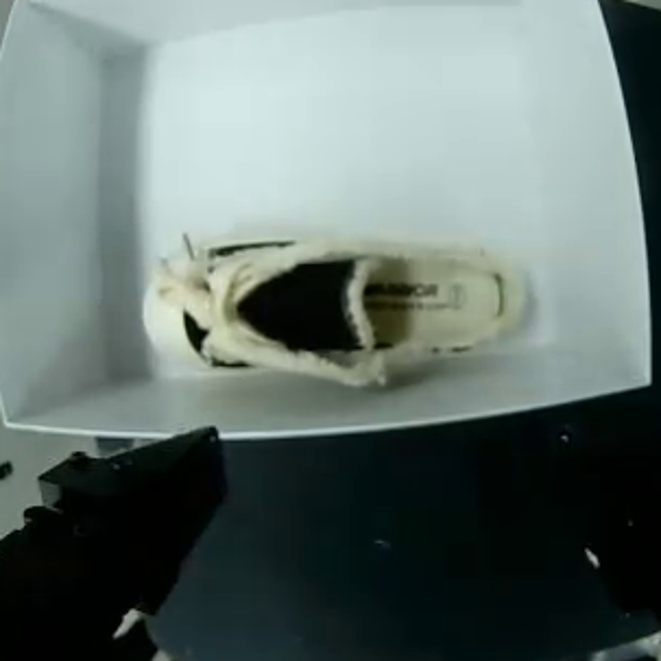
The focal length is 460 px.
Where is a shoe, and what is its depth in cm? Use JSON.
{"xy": [332, 308], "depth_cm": 27.8}
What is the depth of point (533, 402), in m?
0.210
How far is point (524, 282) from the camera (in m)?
0.343
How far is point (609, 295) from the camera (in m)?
0.243
